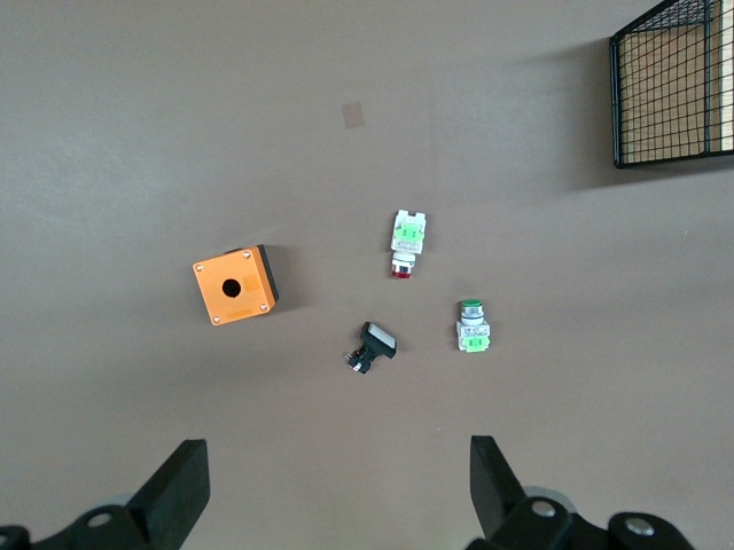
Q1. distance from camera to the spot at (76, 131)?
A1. The depth of the spot at (76, 131) is 53.9 cm.

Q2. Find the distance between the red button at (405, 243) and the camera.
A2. The red button at (405, 243) sits 54.7 cm from the camera.

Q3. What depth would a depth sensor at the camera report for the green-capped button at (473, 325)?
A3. The camera sees the green-capped button at (473, 325) at a depth of 56.7 cm.

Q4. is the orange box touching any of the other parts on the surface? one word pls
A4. No

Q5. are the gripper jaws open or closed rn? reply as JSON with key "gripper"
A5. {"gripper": "open"}

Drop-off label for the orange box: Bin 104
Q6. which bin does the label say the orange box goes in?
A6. Bin 104

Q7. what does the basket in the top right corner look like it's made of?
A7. Black wire mesh

